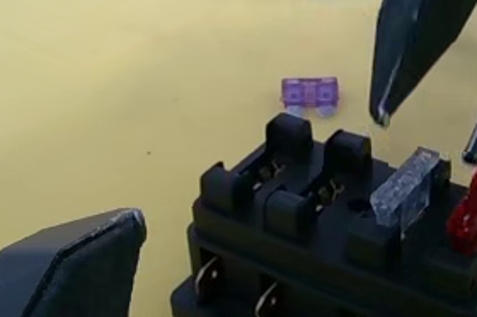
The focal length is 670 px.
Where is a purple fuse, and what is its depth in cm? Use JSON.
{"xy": [310, 92], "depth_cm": 22.4}
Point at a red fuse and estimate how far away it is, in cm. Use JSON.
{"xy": [469, 217], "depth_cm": 11.8}
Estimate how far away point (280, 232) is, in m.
0.132
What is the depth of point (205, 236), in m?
0.142
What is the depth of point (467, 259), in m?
0.115
